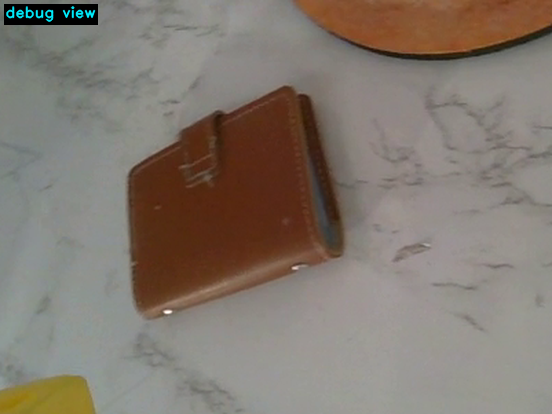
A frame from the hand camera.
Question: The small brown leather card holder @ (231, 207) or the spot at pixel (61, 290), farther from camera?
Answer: the spot at pixel (61, 290)

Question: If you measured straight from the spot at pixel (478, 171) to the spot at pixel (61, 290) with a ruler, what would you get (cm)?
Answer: about 23.9 centimetres

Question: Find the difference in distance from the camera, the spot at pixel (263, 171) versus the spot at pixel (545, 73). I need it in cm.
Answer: about 4.0 centimetres

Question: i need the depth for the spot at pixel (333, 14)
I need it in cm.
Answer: about 23.1 centimetres

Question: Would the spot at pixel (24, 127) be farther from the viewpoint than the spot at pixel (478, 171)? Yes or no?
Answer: yes

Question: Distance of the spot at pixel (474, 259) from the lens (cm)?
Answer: about 18.4 centimetres

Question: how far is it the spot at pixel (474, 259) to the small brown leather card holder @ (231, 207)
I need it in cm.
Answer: about 9.9 centimetres

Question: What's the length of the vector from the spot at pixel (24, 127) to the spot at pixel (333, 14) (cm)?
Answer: about 23.9 centimetres

